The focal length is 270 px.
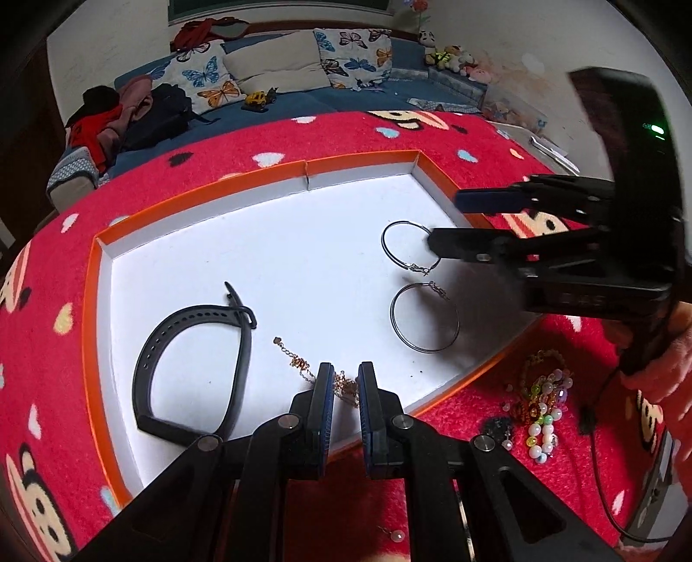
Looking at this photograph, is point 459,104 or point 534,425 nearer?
point 534,425

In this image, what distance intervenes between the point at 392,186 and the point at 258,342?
182mm

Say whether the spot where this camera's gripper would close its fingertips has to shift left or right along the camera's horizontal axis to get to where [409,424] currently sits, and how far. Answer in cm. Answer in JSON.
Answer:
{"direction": "right", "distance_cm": 2.0}

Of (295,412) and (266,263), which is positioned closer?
(295,412)

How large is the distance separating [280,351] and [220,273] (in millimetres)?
69

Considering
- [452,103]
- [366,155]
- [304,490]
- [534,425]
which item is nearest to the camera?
[304,490]

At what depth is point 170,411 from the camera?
12.0 cm

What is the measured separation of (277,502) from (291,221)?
0.18m

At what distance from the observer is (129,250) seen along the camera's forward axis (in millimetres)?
161

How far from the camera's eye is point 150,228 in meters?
0.16

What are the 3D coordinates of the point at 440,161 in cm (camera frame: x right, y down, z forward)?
(11.3, -16.9, 27.6)

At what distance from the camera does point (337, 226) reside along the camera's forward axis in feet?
0.65

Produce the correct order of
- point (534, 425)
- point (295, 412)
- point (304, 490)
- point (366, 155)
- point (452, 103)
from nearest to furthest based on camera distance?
point (295, 412)
point (304, 490)
point (534, 425)
point (366, 155)
point (452, 103)

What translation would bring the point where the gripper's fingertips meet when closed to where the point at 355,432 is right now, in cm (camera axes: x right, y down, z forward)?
(0.5, 3.6, 0.2)

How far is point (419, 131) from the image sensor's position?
0.31 m

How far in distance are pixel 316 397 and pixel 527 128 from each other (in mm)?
1956

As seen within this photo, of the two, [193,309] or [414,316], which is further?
[414,316]

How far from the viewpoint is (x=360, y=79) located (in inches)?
50.15

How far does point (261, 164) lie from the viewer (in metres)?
0.23

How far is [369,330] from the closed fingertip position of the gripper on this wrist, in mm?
37

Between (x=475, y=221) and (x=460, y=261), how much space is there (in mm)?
39

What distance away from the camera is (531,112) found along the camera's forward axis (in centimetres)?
113.1

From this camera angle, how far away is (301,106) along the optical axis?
1012 millimetres

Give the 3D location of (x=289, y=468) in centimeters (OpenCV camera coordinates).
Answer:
(-1.7, 5.0, 6.7)

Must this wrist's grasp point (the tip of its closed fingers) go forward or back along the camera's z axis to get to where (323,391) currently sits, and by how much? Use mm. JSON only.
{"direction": "back", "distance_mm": 33}

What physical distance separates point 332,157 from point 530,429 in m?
0.26

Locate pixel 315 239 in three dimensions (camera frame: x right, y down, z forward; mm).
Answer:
(-23, -44, 188)
